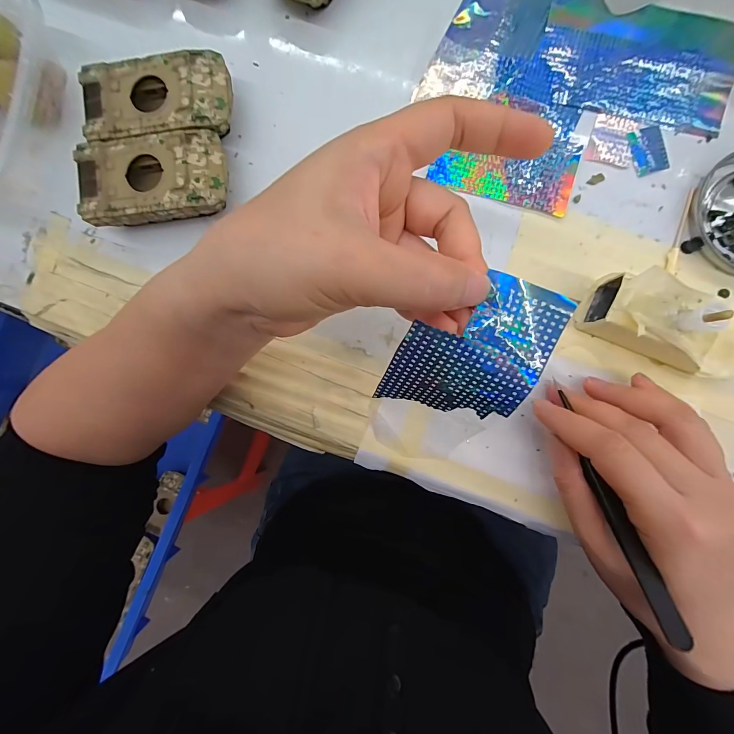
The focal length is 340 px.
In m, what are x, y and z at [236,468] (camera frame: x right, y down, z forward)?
(-0.321, 0.248, 0.836)

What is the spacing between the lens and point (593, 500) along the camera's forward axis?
18.1 centimetres

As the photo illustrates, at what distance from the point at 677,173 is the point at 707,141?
2.8 cm

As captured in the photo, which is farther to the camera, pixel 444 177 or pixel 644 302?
pixel 444 177

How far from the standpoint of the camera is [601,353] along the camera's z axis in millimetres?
218

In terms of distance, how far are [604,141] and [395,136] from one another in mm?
185

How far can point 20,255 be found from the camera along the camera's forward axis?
0.25m

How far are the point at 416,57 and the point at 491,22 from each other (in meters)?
0.05

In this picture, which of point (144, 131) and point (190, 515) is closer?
point (144, 131)

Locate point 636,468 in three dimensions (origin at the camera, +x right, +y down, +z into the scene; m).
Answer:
(0.127, 0.048, 0.159)

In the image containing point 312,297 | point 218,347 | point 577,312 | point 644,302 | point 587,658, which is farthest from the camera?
point 587,658

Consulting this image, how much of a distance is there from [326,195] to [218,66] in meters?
0.19

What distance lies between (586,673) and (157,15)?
27.99 inches

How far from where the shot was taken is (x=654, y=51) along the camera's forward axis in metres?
0.22

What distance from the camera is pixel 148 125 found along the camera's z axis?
222 mm

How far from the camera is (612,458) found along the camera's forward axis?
0.537 ft

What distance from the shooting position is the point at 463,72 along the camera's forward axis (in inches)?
8.89

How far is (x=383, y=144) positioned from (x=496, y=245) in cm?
12.9

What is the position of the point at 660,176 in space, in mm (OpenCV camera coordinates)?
(188, -122, 218)

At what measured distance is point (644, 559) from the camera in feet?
0.52

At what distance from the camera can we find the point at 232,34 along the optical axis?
0.803 feet

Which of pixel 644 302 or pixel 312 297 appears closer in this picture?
pixel 312 297

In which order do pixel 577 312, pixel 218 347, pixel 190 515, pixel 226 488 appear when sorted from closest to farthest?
pixel 218 347
pixel 577 312
pixel 190 515
pixel 226 488
